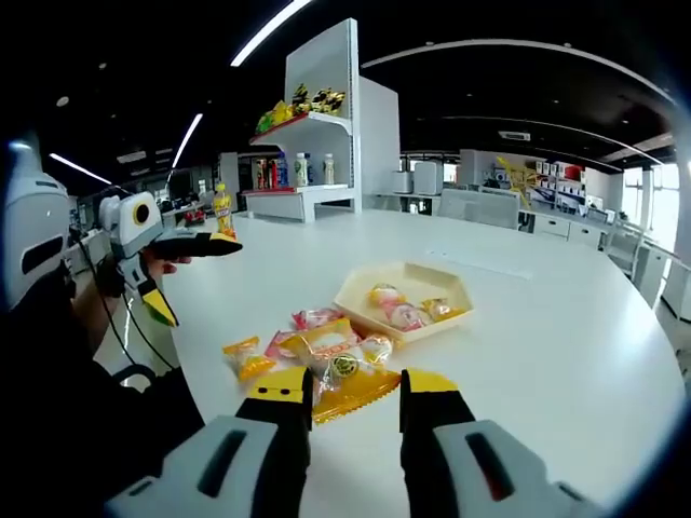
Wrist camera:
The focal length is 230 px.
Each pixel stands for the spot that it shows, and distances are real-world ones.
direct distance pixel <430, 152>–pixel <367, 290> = 625.5 centimeters
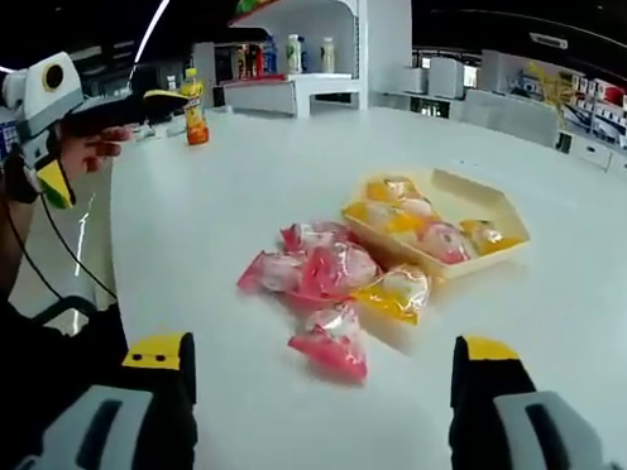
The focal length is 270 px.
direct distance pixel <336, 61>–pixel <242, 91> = 48.1 centimeters
